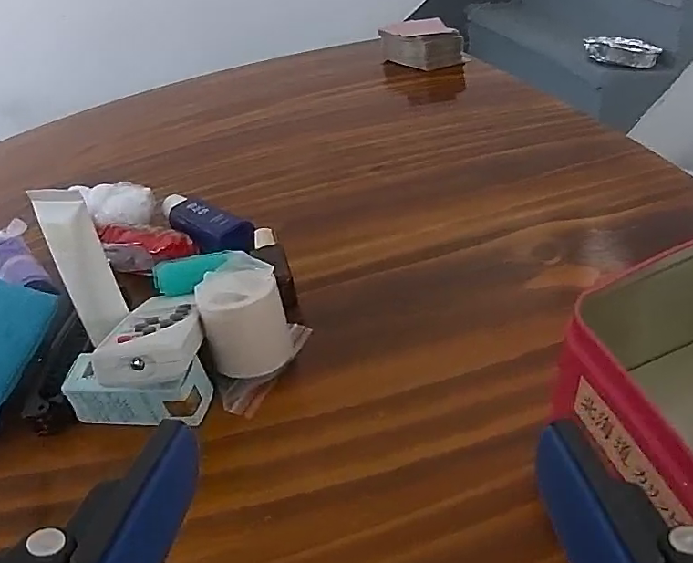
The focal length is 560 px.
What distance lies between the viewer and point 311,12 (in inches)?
70.54

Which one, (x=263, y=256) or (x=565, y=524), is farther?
(x=263, y=256)

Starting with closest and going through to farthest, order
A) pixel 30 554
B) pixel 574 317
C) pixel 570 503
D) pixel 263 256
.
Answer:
pixel 30 554, pixel 570 503, pixel 574 317, pixel 263 256

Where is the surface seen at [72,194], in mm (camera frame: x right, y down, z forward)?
(-120, -38, 223)

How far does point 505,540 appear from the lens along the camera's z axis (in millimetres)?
173

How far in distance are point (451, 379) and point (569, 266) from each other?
0.104 m

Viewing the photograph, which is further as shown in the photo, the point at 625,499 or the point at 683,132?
the point at 683,132

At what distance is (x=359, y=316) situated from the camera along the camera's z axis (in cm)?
28.5

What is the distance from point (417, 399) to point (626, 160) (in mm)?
281

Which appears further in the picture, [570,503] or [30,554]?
[570,503]

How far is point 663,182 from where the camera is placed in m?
0.353

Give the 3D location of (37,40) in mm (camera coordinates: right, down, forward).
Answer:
(-1097, -845, 1637)

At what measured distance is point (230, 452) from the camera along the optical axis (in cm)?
22.4

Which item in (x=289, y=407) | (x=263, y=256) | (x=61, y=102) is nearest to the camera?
(x=289, y=407)

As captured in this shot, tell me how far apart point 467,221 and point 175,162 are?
11.45 inches

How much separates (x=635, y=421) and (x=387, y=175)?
11.75 inches

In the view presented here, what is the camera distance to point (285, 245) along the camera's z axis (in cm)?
35.0

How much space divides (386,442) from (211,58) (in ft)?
6.149

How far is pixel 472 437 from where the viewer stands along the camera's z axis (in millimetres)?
212

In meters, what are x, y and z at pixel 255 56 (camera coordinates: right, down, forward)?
(-0.323, -0.789, 1.846)

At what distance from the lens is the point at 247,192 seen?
1.386 ft

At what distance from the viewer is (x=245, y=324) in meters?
0.237

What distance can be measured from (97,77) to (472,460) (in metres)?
1.984
